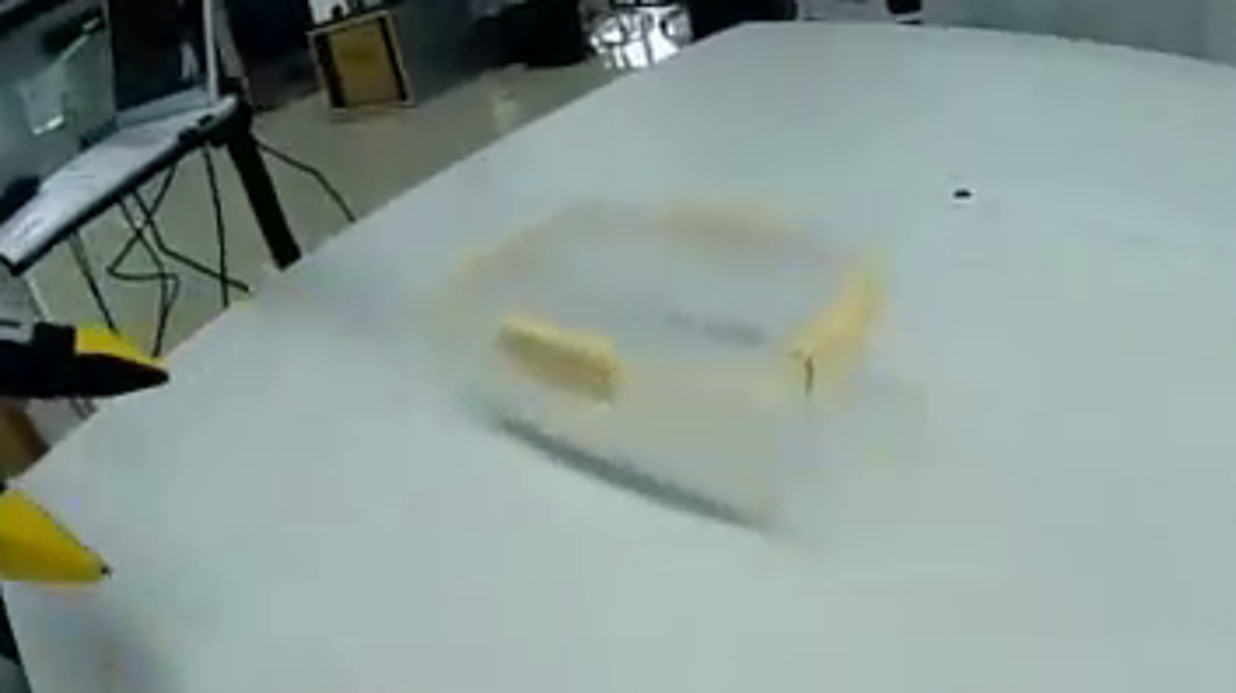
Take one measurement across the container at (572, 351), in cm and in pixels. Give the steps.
True size ~ 13.0 cm
Opposite edges: (597, 466), (694, 208)
Size in the image = sqrt((694 - 597)**2 + (466 - 208)**2) = 276 px
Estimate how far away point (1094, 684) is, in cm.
19.0
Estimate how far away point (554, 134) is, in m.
0.738
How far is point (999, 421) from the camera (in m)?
0.295
